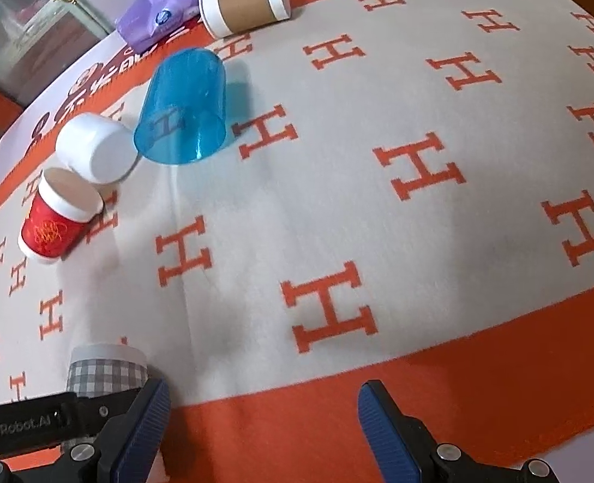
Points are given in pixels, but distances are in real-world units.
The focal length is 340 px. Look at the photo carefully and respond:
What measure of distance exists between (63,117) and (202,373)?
1.728 feet

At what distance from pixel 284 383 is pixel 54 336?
0.241 meters

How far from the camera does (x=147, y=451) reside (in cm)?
7.9

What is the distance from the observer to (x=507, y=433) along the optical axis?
0.132 m

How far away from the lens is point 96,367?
0.164 m

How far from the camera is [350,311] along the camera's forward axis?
0.185 m

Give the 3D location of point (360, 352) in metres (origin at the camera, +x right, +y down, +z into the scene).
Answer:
(0.036, 0.060, 0.174)

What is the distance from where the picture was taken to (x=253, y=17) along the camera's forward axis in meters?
0.309

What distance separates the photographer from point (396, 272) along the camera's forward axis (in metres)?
0.187

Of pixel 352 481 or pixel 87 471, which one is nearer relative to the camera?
pixel 87 471

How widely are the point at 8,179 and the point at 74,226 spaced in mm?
413

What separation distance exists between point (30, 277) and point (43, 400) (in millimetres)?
300

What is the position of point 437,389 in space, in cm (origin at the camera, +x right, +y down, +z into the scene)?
(7.7, 7.5, 15.4)

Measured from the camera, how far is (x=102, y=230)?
281 millimetres

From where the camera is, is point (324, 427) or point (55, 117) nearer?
point (324, 427)

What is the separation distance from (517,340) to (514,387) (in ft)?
0.085

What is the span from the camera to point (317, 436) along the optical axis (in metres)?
0.161

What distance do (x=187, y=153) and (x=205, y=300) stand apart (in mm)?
131

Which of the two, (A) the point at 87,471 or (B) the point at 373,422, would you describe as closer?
(A) the point at 87,471

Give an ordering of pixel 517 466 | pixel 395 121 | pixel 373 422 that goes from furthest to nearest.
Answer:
pixel 395 121 > pixel 517 466 > pixel 373 422

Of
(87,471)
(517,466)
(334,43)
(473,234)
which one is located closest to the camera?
(87,471)

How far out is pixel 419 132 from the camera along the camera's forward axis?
0.219m

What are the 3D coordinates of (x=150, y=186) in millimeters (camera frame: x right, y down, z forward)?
(-130, -54, 279)
